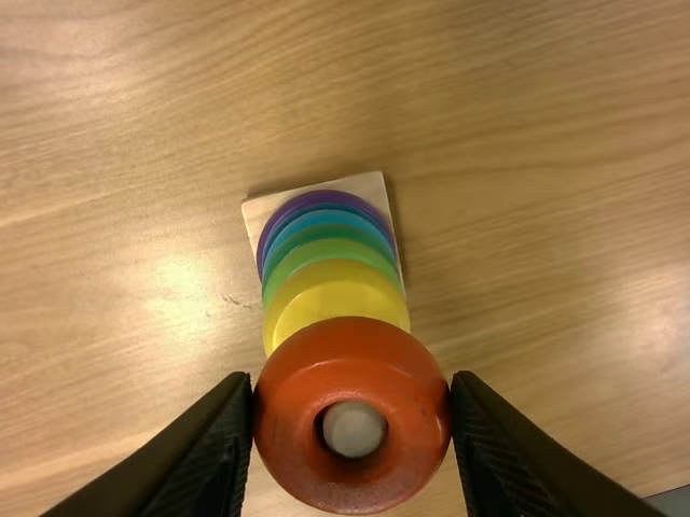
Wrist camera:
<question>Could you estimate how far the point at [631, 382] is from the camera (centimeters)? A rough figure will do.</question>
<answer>It's roughly 32 cm from the lens.</answer>
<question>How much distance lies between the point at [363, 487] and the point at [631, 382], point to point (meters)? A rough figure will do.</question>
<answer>My estimate is 0.32 m.</answer>
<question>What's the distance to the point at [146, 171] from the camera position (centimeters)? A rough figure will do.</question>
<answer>Close to 25 cm.</answer>
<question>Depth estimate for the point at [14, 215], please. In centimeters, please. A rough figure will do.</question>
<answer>I'd estimate 25 cm.</answer>
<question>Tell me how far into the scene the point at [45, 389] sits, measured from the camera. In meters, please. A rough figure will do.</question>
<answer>Estimated at 0.27 m.</answer>
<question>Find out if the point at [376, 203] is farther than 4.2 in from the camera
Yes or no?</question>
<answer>yes</answer>
